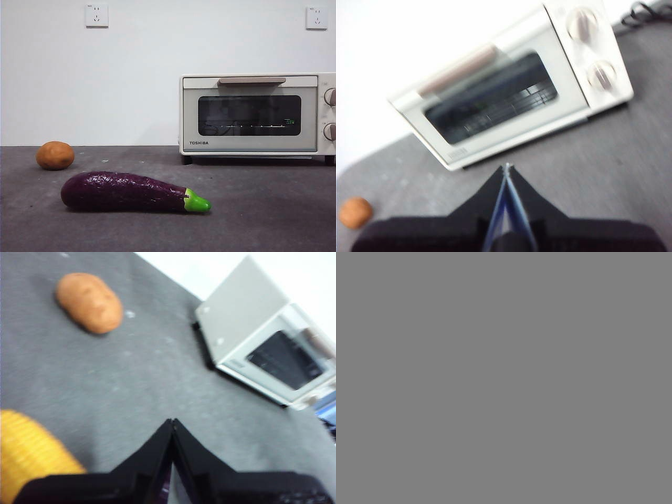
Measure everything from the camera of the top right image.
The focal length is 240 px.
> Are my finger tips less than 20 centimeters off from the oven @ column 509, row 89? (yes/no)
No
